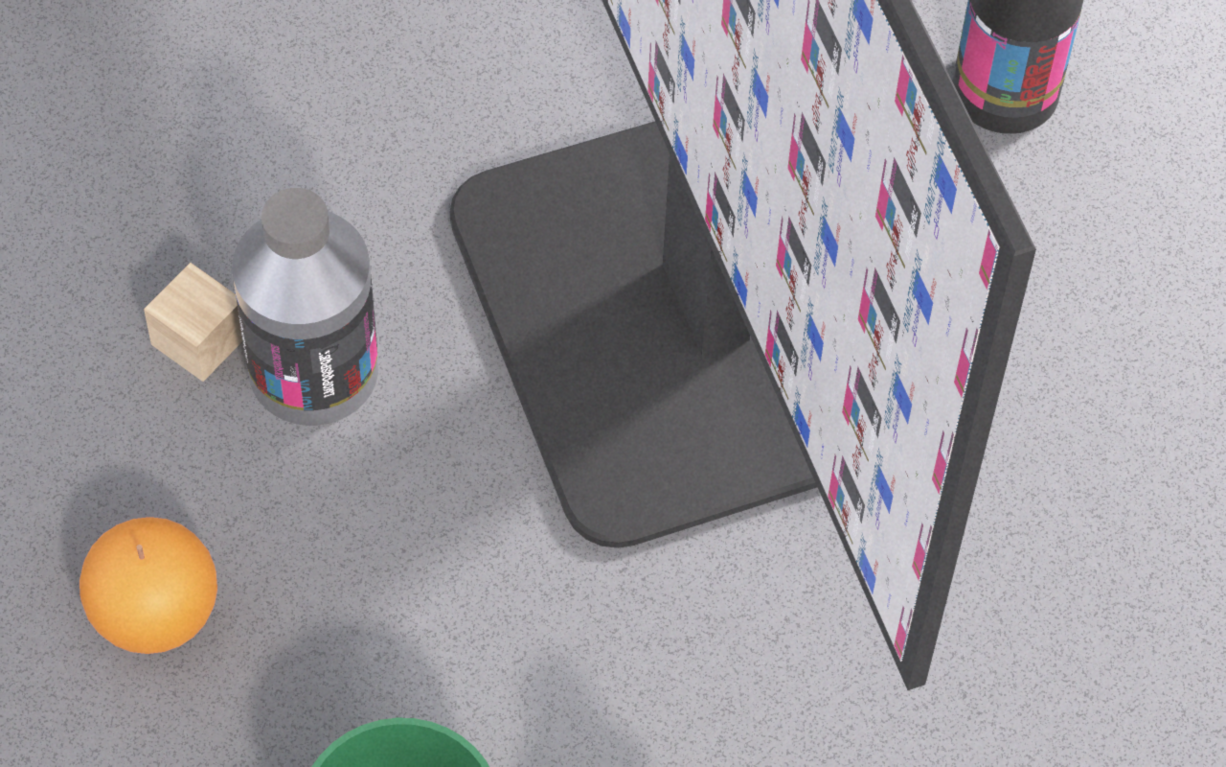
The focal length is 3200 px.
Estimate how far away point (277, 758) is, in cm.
145.9
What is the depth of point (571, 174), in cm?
160.7
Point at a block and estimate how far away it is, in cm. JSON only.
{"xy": [194, 321], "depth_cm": 153.3}
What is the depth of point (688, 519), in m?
1.514
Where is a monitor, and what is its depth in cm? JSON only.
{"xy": [815, 266], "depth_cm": 126.4}
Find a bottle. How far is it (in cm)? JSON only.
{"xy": [306, 311], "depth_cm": 145.8}
